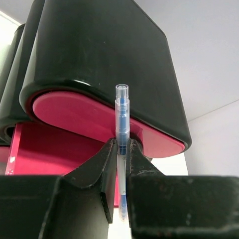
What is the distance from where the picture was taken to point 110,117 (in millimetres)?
163

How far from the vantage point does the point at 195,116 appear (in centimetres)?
67.1

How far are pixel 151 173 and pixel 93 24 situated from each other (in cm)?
14.1

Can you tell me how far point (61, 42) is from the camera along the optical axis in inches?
5.79

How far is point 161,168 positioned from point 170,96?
302 mm

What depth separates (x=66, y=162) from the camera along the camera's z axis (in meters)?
0.215

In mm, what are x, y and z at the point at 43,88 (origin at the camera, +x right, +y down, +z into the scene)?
(-51, -21, 133)

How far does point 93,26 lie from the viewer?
0.169m

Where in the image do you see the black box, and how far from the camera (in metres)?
[103, 55], 0.161 metres

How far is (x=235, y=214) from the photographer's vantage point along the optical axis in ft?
0.094

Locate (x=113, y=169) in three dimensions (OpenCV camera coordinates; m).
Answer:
(-0.003, 0.026, 0.103)

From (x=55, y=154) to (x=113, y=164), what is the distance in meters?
0.123

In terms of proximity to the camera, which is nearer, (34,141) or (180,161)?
(34,141)

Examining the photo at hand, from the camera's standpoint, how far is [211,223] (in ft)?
0.093

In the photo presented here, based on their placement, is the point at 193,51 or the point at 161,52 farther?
the point at 193,51

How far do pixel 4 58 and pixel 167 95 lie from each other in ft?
0.824

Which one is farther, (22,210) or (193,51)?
(193,51)

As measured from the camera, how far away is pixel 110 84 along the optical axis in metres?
0.151
